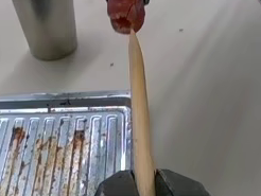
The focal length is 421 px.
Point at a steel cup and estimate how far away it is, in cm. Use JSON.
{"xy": [39, 1], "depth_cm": 34.3}
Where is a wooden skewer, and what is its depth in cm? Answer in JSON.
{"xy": [140, 113], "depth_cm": 12.0}
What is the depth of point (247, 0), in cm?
43.4
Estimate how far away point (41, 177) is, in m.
0.293
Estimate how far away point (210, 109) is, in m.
0.330
